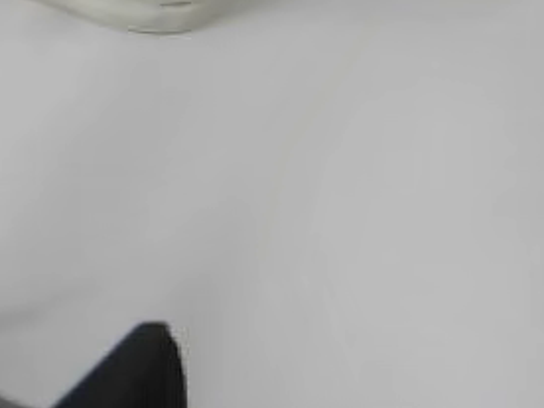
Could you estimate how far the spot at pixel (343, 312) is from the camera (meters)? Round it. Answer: about 0.34 meters
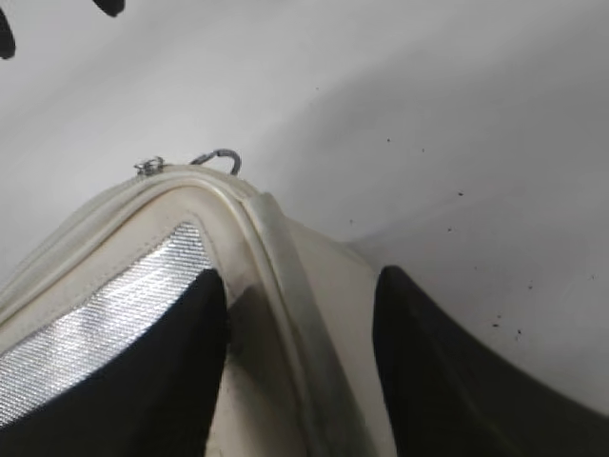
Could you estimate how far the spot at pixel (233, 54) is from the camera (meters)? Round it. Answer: about 0.27 meters
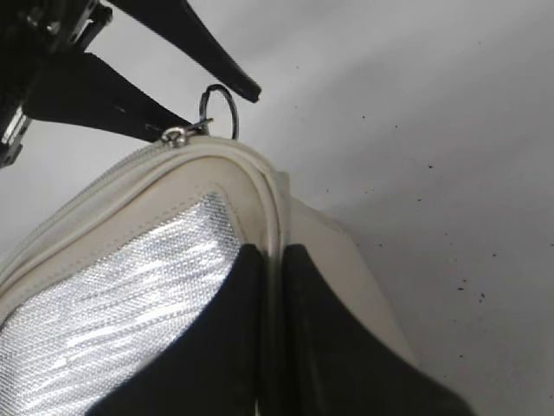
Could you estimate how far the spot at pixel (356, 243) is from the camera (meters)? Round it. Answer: about 0.19 meters
